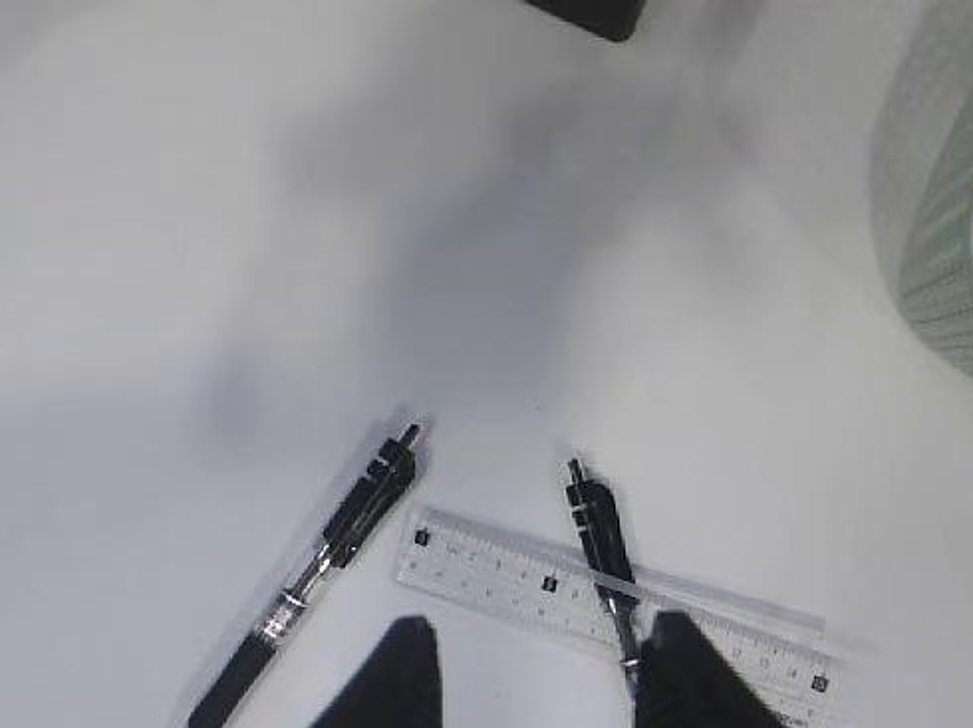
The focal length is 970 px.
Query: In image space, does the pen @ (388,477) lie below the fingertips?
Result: No.
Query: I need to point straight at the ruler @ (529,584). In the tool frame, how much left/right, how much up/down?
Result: Right: 0.2 cm and down: 12.3 cm.
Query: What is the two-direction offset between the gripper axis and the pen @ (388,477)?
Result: Left: 4.9 cm and down: 8.4 cm.
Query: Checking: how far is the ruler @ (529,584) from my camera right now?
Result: 35.7 cm.
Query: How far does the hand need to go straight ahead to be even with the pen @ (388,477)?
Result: 21.5 cm.
